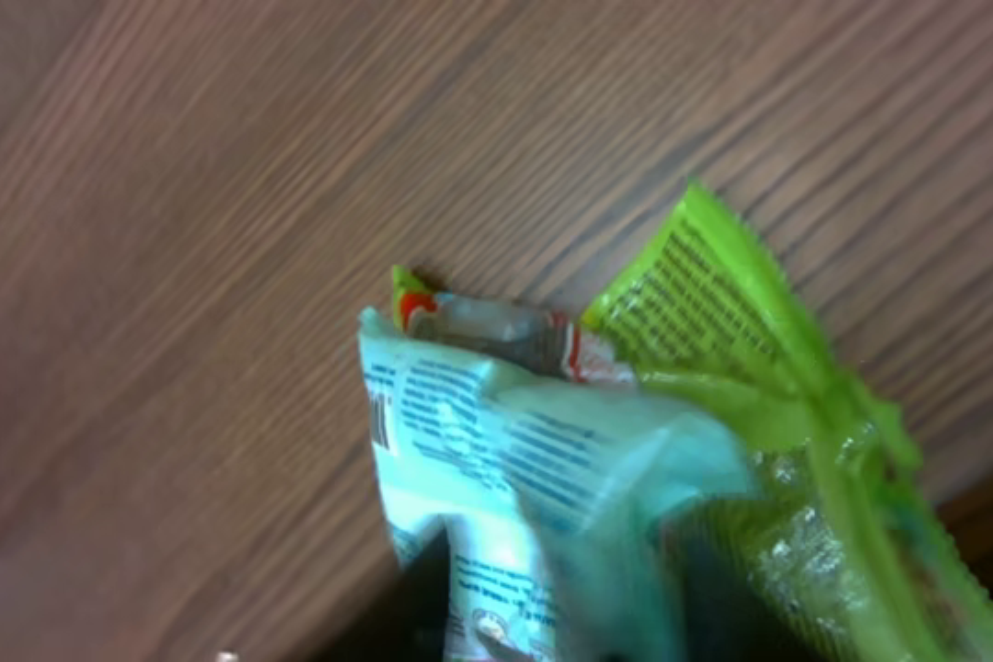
How far is the fingertip position from the pale green packet at column 817, row 420?
97 mm.

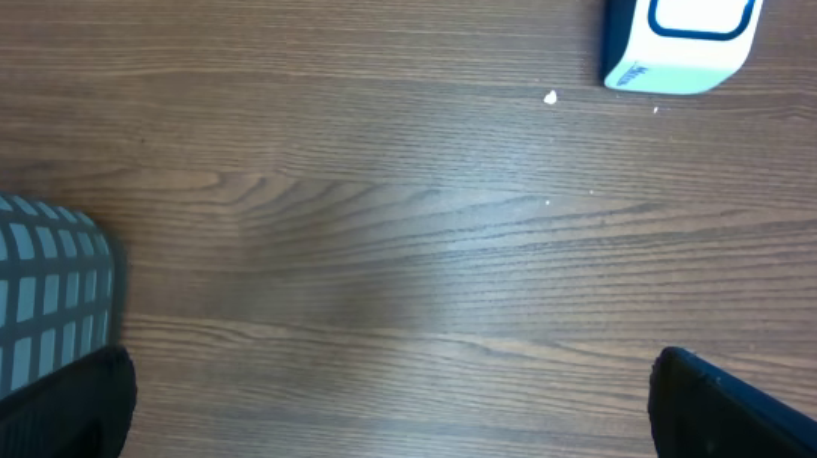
How far is the fingertip position from the grey basket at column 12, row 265?
254 mm.

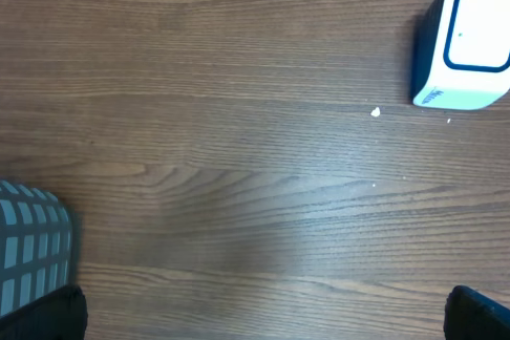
How far is the fingertip position from the grey basket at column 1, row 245?
255 mm.

